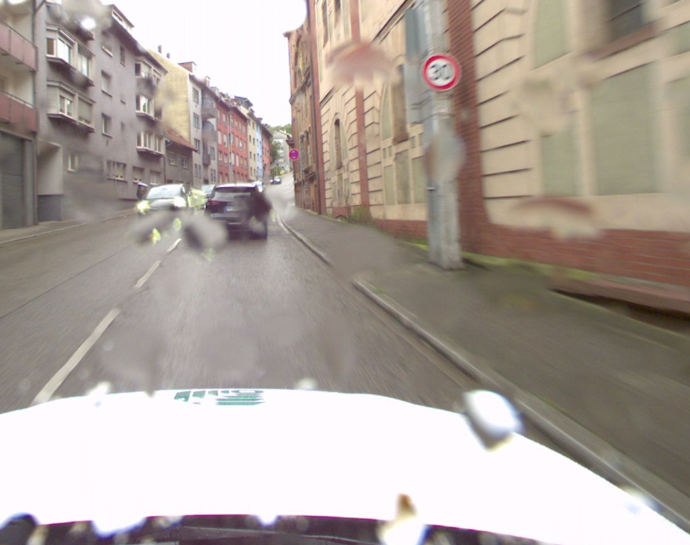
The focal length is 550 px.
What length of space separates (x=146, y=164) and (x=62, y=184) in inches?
629

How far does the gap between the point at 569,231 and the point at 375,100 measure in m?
8.41

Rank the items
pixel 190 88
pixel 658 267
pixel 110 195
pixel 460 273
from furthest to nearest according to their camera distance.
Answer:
1. pixel 190 88
2. pixel 110 195
3. pixel 460 273
4. pixel 658 267

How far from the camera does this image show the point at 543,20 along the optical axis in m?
7.14

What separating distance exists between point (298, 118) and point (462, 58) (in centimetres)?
2084

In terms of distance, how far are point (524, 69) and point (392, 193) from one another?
251 inches

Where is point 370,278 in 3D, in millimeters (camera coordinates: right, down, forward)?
(305, 56, 8660)

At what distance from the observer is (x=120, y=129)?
34.1 metres

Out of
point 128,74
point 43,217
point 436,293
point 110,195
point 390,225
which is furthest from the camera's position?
point 128,74

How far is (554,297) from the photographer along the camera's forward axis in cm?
699

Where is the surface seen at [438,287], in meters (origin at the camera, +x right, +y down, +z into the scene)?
(1.10, 0.15, 7.74)

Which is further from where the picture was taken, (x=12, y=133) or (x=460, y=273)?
(x=12, y=133)

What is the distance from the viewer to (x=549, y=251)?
7665 mm

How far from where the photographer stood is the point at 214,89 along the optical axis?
65970mm

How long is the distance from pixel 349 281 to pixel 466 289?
6.39 ft

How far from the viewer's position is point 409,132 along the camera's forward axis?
12132 millimetres

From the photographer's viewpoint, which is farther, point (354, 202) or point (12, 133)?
point (12, 133)

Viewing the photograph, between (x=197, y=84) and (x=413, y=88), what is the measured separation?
53196mm

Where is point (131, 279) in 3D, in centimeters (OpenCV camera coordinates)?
(-343, 17, 841)

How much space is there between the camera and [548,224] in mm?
7599

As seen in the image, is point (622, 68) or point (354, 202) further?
point (354, 202)

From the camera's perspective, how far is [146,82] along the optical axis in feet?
127

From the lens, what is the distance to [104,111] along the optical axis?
3100cm
